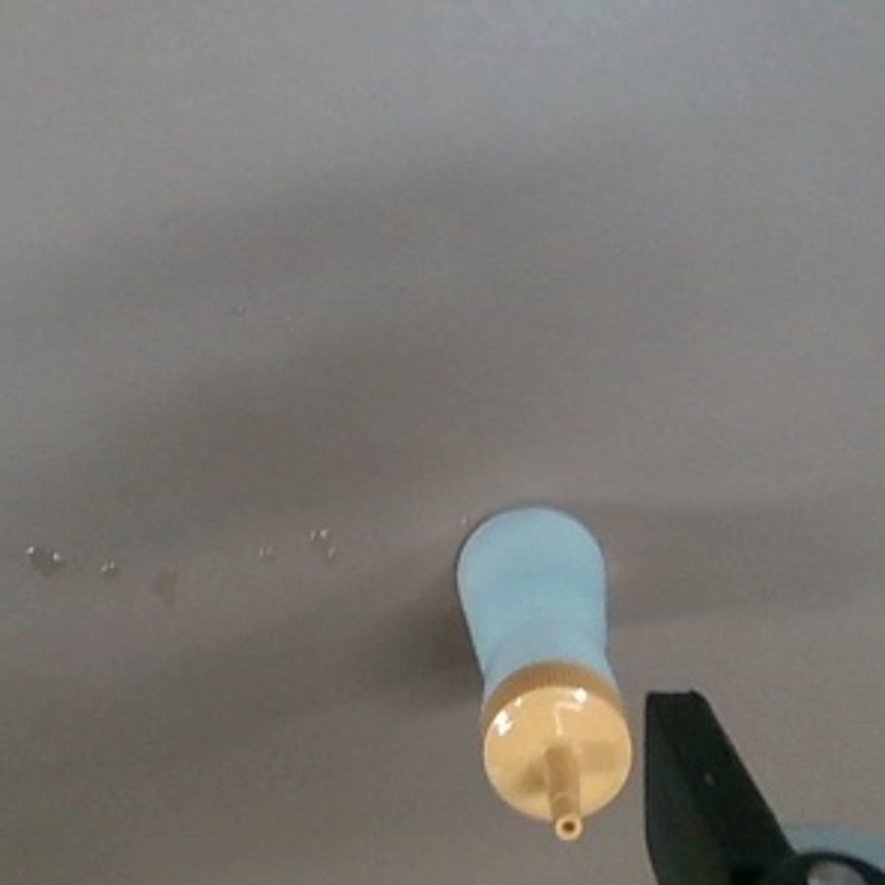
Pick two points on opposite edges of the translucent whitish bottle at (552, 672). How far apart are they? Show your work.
Real size ~ 4.6 cm
Endpoints: (484, 683), (609, 664)
Size in pixels = sqrt((609 - 484)**2 + (683 - 664)**2) = 126 px
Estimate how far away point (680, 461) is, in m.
0.553
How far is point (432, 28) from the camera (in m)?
0.525
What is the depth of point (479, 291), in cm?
54.4
